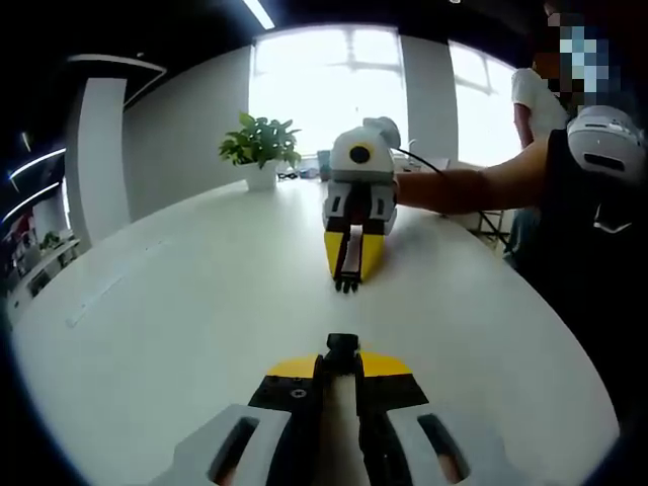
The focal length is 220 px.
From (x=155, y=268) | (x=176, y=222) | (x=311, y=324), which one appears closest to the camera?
(x=311, y=324)

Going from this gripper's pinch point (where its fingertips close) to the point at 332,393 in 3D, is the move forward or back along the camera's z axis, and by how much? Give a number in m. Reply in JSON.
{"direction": "back", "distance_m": 0.018}

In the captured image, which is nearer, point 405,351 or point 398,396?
point 398,396

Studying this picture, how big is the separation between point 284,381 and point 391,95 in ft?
8.537

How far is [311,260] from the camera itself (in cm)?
25.8

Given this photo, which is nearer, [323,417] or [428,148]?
[323,417]

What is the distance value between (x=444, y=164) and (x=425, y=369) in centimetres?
164.0

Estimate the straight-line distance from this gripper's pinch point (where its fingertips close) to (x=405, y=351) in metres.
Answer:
0.053

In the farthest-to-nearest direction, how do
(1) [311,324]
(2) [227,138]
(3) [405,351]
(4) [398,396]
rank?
(2) [227,138] → (1) [311,324] → (3) [405,351] → (4) [398,396]

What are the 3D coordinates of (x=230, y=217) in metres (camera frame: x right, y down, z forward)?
(-0.257, -0.097, 0.481)

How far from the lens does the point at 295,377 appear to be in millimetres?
83

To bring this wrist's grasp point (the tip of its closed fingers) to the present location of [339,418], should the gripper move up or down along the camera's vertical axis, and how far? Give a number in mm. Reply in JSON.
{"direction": "down", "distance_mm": 36}

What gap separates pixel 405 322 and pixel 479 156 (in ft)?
8.964

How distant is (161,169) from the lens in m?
1.963

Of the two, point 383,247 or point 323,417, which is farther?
point 383,247

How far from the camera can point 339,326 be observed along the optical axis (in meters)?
0.158

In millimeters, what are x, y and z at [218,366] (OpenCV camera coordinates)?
(-81, 76, 119)

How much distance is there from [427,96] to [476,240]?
236.7 centimetres

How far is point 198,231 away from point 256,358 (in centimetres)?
38.4

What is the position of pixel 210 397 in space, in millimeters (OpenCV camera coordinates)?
(-77, 87, 95)

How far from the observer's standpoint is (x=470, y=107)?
1677 millimetres

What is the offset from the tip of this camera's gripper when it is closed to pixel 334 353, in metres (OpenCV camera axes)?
(0.003, 0.007, -0.006)

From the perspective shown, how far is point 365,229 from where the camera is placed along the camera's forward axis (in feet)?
0.744

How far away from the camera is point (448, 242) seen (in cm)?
29.3

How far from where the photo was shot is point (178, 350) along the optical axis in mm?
125

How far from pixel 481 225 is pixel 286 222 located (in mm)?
2736

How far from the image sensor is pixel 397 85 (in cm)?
175.3
